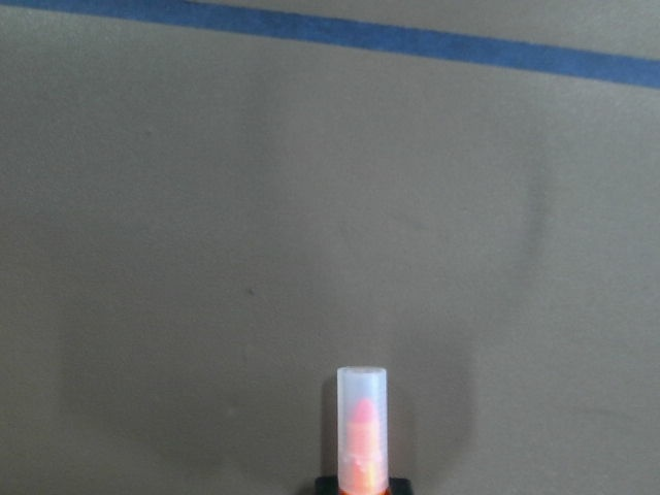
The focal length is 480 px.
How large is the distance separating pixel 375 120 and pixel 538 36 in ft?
0.211

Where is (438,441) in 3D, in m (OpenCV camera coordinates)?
(0.035, 0.063, 0.157)

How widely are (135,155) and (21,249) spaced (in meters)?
0.054

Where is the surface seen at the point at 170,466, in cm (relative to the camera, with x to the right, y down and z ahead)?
(-5.4, 7.4, 16.3)

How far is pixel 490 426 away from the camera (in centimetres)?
15.7

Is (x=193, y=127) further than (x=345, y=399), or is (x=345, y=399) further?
(x=193, y=127)

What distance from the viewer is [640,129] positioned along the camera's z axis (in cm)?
16.3

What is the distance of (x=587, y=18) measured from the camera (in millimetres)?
168

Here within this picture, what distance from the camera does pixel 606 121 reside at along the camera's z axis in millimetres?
164

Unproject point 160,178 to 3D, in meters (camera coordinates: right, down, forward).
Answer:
(-0.062, -0.026, 0.174)

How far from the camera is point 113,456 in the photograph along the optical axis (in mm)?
165

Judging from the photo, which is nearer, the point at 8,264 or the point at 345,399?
the point at 345,399

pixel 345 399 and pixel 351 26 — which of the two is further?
pixel 351 26

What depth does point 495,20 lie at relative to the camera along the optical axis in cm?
17.1

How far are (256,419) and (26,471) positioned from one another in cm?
8.4

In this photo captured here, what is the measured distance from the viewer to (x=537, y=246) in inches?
6.35

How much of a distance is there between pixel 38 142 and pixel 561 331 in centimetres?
19.8

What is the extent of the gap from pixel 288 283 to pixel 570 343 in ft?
0.315

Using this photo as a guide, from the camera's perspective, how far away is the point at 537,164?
0.539 feet

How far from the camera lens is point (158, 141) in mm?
176

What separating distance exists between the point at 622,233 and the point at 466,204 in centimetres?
5.2
